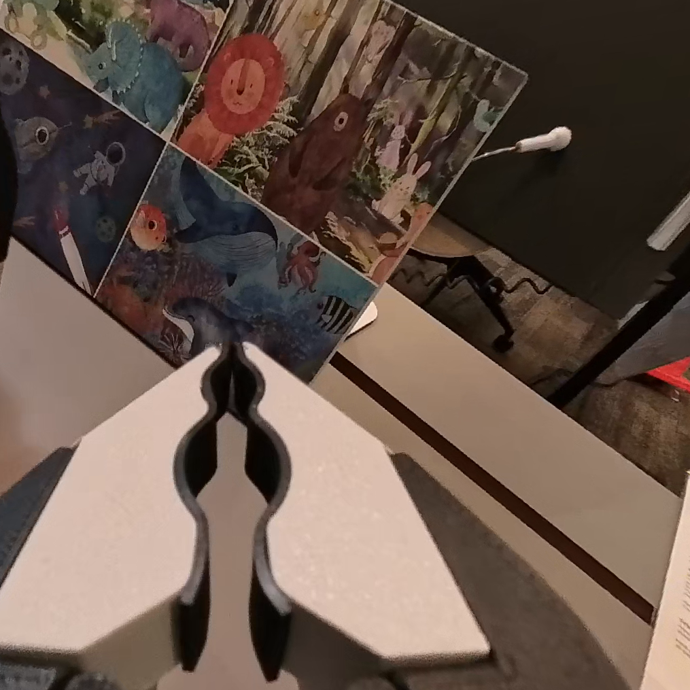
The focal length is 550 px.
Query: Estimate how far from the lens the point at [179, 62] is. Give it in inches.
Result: 12.3 inches
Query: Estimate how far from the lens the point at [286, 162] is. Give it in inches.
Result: 12.0 inches
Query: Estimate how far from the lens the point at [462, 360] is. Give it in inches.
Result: 20.8 inches
